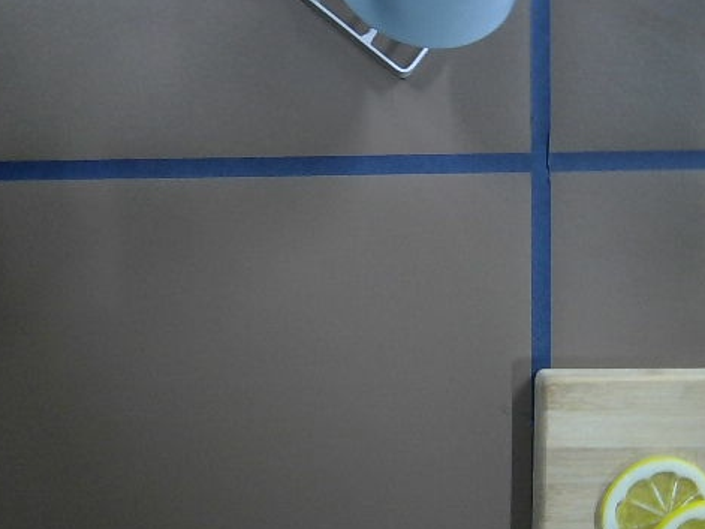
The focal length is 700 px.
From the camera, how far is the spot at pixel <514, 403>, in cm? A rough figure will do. 36 centimeters
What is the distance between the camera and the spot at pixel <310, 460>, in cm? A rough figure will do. 36 centimeters
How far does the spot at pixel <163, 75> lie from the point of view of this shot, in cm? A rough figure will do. 35 centimeters
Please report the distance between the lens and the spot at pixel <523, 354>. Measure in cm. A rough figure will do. 36 centimeters
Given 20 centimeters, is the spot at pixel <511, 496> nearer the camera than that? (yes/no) no
